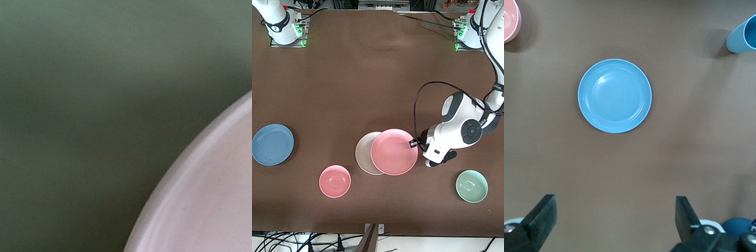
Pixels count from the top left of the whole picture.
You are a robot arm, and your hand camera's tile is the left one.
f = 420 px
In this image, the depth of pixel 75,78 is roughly 22.0 centimeters.
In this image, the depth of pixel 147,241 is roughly 18.3 centimeters.
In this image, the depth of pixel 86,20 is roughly 21.5 centimeters.
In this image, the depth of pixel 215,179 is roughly 20.0 centimeters.
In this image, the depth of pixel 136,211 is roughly 24.5 centimeters.
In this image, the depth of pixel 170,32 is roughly 22.5 centimeters.
